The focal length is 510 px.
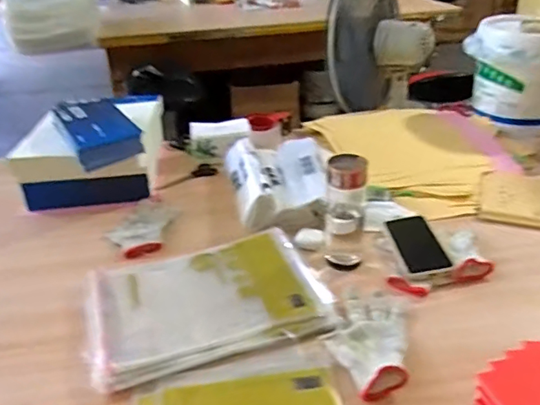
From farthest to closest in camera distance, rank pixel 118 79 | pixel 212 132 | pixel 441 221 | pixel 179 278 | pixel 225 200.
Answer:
pixel 118 79 → pixel 212 132 → pixel 225 200 → pixel 441 221 → pixel 179 278

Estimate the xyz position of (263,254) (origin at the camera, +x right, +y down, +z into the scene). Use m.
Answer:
(-0.010, 0.088, 0.861)

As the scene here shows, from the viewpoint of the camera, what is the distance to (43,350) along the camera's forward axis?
0.701 meters

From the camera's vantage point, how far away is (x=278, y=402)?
0.620 m

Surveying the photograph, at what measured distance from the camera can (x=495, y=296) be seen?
0.782m

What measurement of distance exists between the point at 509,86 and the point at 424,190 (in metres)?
0.427

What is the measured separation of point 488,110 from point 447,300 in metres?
0.733

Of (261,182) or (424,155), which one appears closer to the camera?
(261,182)

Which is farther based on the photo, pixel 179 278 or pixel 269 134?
pixel 269 134

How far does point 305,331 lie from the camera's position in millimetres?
707

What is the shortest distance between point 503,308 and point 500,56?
707 mm

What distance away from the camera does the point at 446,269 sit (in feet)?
2.659

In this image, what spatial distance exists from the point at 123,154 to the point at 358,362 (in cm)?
60.6

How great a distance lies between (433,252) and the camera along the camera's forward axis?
0.844 metres

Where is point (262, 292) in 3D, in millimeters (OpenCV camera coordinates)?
(-11, 138, 780)

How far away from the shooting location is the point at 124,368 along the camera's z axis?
25.82 inches

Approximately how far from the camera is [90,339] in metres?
0.684

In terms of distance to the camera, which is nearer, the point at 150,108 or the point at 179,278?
the point at 179,278

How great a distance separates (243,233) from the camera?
0.964 metres

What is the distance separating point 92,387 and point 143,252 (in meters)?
0.298

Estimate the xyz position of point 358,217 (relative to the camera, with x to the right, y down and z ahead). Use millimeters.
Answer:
(145, 24, 828)

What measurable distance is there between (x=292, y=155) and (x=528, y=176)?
1.662ft

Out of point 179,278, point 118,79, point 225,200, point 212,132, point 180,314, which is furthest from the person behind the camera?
point 118,79
